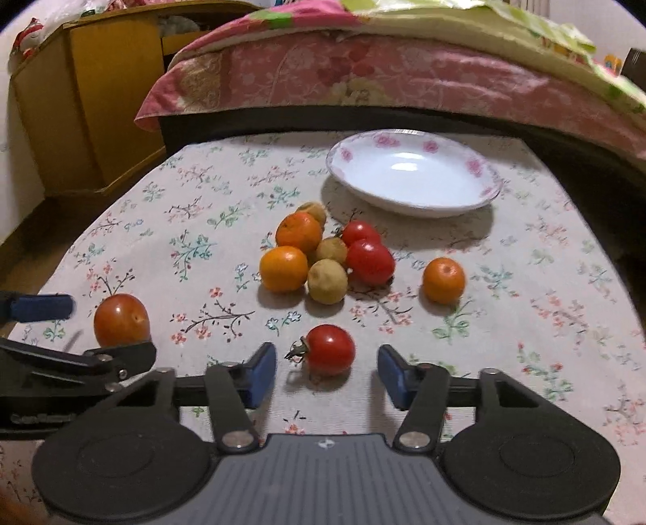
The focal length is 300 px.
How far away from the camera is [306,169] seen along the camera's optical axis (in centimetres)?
33.9

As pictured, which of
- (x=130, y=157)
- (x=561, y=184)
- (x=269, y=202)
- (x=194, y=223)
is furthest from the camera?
(x=130, y=157)

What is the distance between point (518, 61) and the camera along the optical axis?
28.4 centimetres

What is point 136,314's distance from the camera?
6.42 inches

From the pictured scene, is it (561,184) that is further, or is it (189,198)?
(561,184)

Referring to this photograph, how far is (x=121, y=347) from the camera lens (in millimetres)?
126

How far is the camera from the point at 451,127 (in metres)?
0.36

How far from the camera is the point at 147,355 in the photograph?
14.0cm

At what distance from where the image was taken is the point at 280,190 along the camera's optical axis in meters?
0.31

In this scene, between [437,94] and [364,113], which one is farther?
[364,113]

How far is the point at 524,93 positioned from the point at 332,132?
29.6cm

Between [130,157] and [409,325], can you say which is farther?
[130,157]

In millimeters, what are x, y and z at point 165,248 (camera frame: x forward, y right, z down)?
(245, -145, -29)

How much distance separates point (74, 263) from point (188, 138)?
1.022 ft

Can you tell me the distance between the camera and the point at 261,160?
366 mm

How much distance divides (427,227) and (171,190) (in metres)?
0.29

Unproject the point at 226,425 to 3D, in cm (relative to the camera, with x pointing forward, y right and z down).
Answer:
(6.1, -2.3, 3.3)

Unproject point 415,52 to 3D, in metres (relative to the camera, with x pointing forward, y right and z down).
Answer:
(0.313, 0.123, -0.314)

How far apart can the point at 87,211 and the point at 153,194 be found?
66.2 cm

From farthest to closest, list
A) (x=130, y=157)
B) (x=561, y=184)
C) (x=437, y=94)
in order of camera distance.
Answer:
1. (x=130, y=157)
2. (x=561, y=184)
3. (x=437, y=94)

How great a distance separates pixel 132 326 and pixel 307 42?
0.42 meters

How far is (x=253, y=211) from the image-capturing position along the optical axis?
28.4cm

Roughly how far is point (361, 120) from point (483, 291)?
307mm
